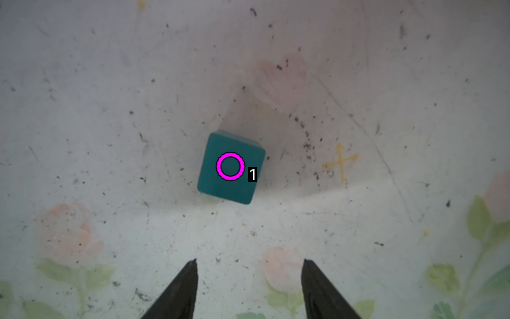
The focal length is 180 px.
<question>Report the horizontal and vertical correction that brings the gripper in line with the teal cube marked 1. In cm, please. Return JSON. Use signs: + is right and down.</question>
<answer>{"right_cm": -0.9, "down_cm": -4.6}</answer>
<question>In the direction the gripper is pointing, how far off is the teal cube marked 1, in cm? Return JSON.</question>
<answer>{"answer_cm": 2.3}</answer>
